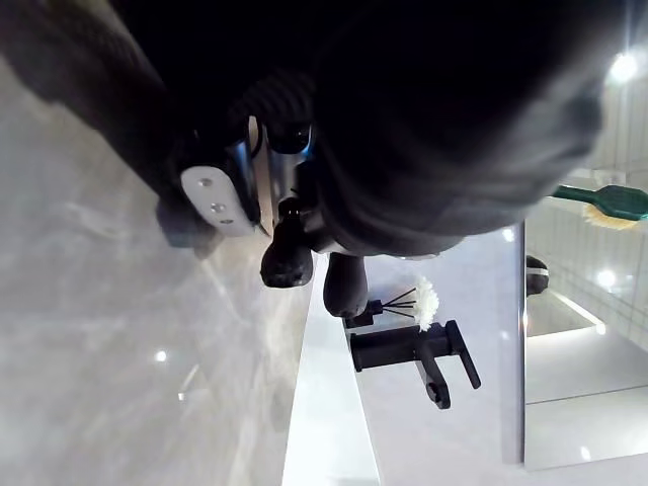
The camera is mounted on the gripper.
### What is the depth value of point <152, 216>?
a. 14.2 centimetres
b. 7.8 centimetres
b

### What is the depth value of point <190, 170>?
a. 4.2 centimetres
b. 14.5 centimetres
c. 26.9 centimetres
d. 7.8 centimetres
d

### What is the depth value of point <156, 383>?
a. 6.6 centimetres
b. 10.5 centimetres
a

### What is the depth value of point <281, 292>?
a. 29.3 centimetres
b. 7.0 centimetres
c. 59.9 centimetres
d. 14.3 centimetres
d

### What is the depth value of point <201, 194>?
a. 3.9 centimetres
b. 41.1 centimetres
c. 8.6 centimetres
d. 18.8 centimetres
c

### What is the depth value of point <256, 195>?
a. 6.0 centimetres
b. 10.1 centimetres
b

